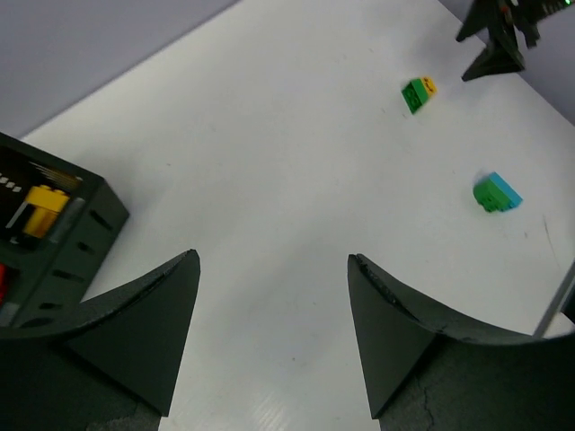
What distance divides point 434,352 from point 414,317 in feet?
0.054

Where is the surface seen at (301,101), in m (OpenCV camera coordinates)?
(0.024, -0.182, 0.547)

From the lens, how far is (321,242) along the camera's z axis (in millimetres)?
491

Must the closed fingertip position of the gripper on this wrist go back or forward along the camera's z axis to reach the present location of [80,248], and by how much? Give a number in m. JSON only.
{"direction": "forward", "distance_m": 0.199}

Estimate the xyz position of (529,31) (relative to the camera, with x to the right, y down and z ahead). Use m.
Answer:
(0.304, -0.232, 0.434)

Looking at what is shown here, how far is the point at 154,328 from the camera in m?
0.104

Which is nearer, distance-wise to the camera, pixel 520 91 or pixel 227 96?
pixel 227 96

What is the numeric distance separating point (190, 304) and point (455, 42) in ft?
2.363

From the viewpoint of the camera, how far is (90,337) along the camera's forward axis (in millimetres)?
70

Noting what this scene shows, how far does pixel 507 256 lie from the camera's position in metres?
0.552

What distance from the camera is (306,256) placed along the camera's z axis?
48.1 cm

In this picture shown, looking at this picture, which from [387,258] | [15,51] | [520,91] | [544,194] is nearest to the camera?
[15,51]

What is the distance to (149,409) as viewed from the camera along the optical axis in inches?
3.96

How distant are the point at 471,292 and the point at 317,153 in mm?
309

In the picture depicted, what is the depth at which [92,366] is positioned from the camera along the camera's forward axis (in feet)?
0.232

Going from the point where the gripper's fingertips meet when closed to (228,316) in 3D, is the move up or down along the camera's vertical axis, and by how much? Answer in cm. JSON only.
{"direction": "down", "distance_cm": 10.6}

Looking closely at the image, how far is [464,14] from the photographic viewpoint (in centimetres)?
68.2

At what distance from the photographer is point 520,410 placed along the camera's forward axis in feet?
0.154

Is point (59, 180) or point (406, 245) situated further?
point (406, 245)

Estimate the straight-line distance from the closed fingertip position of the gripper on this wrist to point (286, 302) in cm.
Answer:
32.3

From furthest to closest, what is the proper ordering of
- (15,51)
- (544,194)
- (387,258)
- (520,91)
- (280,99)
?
(520,91)
(544,194)
(280,99)
(387,258)
(15,51)

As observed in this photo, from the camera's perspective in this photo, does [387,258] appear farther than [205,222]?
Yes

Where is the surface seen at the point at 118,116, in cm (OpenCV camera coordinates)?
(-23.0, -13.9, 47.7)

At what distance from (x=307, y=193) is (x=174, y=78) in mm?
257

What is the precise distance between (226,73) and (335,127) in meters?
0.185

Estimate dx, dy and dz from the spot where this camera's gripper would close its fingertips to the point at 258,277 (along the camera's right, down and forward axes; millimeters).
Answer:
(-31, 60, 311)

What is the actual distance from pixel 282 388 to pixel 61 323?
0.404 m
